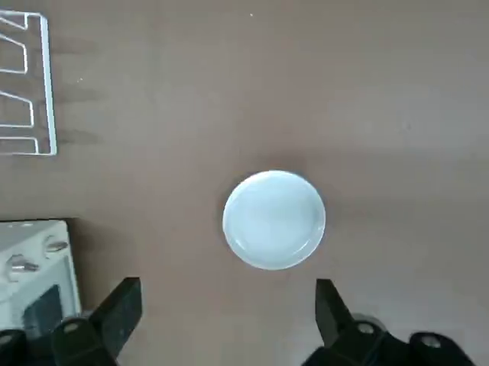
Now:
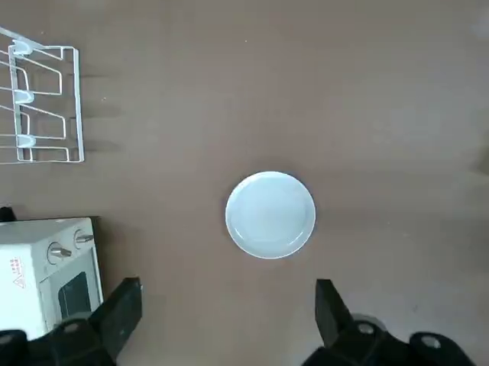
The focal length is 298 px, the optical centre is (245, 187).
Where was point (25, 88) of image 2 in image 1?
out of view
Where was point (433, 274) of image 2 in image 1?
[451, 287]
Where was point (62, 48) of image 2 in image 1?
[26, 15]
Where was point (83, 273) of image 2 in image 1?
[56, 286]
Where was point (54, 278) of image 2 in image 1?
[16, 299]
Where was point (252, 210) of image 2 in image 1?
[254, 215]
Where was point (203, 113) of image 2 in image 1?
[199, 101]
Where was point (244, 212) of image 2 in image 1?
[245, 216]
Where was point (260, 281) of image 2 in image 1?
[261, 293]
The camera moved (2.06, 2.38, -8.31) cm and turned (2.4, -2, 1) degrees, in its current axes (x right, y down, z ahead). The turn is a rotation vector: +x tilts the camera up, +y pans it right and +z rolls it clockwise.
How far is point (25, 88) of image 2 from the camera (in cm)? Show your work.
In image 1: out of view, so can't triangulate
Estimated depth ≈ 60.0 cm
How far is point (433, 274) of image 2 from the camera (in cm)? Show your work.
In image 1: (451, 287)
Lens distortion: small
Without the rotation = (451, 287) rotated by (-2.4, 2, -1) degrees = (472, 300)
Parallax in x = 472 − 433 = 39 px
Pixels from centre = 472 − 245 = 227 px
Depth = (focal length × move right − pixels from centre × move ahead) ÷ parallax = (298 × 2.06 − 227 × (-8.31)) ÷ 39 = (613.88 − (-1886.37)) ÷ 39 = 2500.25 ÷ 39 = 64.1 cm
